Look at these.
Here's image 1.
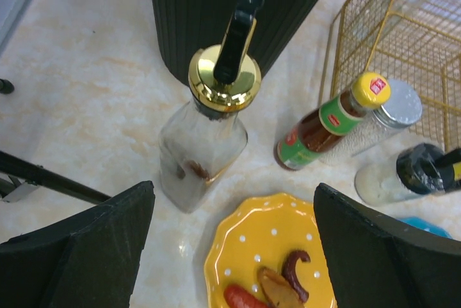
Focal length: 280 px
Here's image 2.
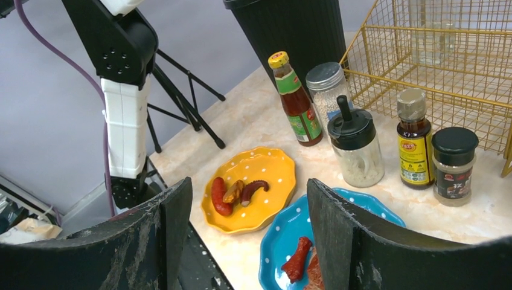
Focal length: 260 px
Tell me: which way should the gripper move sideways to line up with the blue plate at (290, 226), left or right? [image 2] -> Right.
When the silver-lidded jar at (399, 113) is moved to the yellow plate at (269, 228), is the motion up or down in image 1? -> Down.
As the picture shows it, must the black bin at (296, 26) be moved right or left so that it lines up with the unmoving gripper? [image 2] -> Left.
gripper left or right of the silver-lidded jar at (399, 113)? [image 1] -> Left.
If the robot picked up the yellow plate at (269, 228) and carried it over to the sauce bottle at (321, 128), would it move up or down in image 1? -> Up.
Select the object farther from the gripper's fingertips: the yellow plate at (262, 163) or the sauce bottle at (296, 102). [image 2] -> The yellow plate.
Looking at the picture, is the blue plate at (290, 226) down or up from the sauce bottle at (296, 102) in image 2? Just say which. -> Down.
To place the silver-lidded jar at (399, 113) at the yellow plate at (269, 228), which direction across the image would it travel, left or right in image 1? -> Left.
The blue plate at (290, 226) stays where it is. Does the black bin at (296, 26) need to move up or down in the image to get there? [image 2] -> Down.
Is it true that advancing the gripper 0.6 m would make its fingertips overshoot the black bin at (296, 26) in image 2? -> Yes.
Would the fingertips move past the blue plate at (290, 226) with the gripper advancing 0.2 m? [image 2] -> Yes.
